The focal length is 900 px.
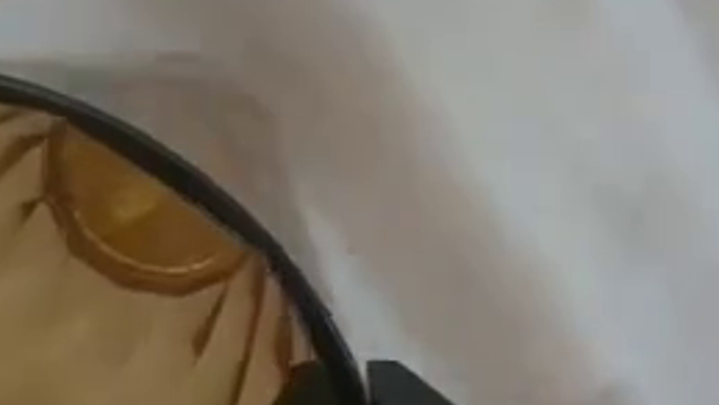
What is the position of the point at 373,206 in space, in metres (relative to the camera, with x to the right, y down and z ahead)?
(0.003, 0.001, 0.247)

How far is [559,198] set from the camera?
256 millimetres

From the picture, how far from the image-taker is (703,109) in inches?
10.14

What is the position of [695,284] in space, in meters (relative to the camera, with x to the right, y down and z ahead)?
(0.095, 0.024, 0.270)

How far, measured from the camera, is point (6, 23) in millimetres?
219

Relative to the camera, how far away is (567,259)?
0.261m

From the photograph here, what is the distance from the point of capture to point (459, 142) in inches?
9.75

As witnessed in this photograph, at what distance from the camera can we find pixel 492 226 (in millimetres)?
255

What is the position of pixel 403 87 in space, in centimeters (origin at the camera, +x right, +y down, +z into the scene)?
(1.1, -3.0, 24.1)

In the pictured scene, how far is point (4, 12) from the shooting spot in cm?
21.8

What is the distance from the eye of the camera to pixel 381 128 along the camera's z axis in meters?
0.243

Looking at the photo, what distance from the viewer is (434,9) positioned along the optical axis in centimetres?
23.8

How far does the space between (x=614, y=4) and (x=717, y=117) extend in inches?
1.73

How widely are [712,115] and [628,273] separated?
0.048m
